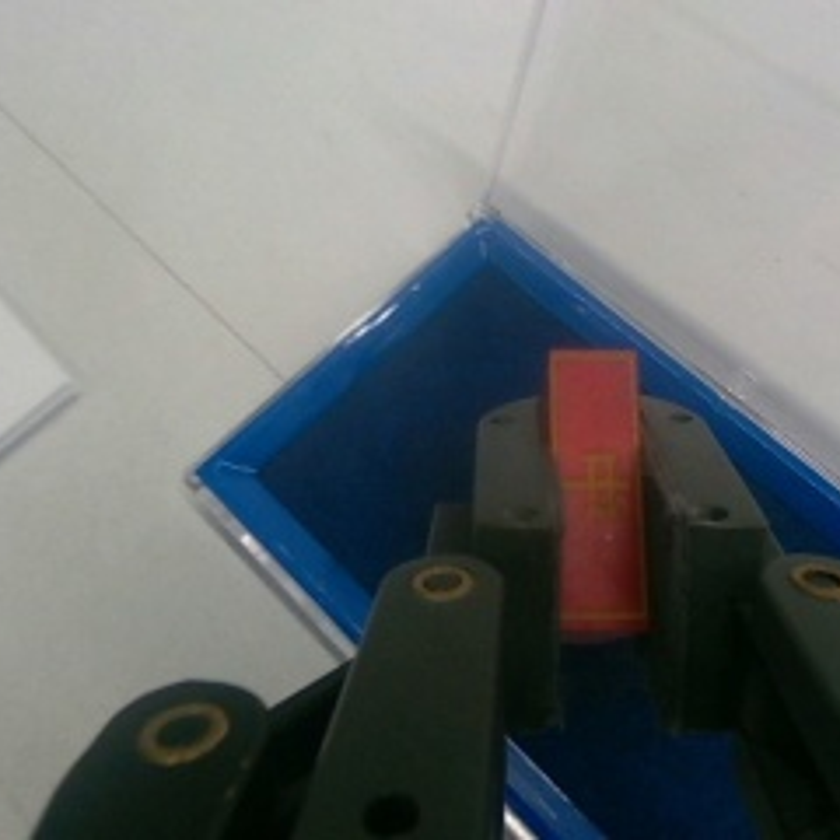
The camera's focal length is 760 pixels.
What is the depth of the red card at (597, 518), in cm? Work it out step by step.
Physical size ~ 3.5 cm
Opposite edges: (592, 350), (601, 637)
Size in pixels = sqrt((601 - 592)**2 + (637 - 350)**2) = 287 px
Distance from the camera = focal length * physical size / size in pixels = 760 * 3.5 / 287 = 9.3 cm
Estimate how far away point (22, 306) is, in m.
0.180
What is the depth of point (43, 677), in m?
0.149
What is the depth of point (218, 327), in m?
0.177
